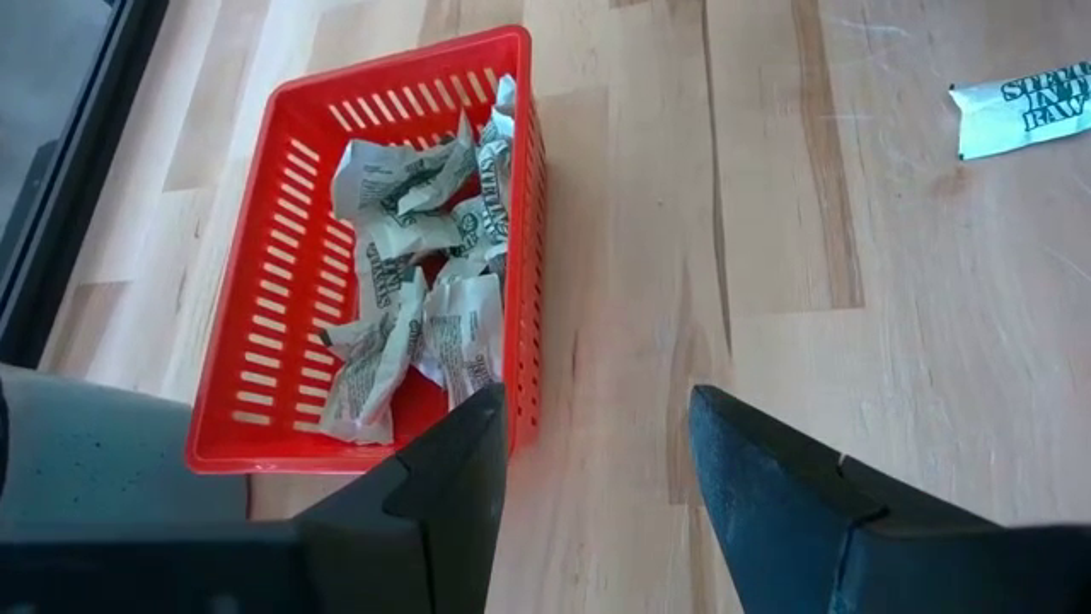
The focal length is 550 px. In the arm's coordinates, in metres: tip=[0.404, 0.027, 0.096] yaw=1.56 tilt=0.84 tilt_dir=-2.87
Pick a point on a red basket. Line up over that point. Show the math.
Red basket: at (256, 348)
Where the gripper would land: (657, 477)
Error right in the picture ≈ -0.134 m
Error up in the picture ≈ 0.045 m
Picture right, in the arm's axes = (cos(yaw), sin(yaw)) = (cos(1.56), sin(1.56)) = (0.011, 1.000)
Picture up, in the arm's axes = (-sin(yaw), cos(yaw)) = (-1.000, 0.011)
Move = error right × picture right + error up × picture up = -0.134 × (0.011, 1.000) + 0.045 × (-1.000, 0.011) = (-0.046, -0.134) m
New position = tip + move = (0.404, 0.027) + (-0.046, -0.134) = (0.358, -0.107) m
Length of the move = √((-0.046)² + (-0.134)²) = 0.142 m
Lined up to begin with (within 0.02 m)? 0.142 ≥ 0.02, so no
